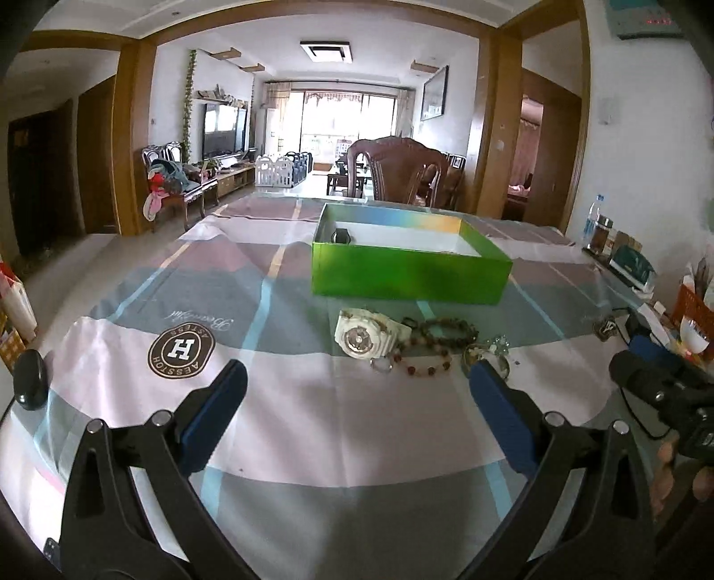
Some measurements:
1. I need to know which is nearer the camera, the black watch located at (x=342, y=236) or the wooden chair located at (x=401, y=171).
The black watch
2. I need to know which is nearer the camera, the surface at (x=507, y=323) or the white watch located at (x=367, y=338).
The white watch located at (x=367, y=338)
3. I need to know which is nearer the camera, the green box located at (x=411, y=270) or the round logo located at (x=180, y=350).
The round logo
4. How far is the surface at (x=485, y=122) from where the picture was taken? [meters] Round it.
1.91 m
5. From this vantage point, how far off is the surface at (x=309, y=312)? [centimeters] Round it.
32 cm
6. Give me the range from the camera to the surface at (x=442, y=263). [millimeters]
336 mm
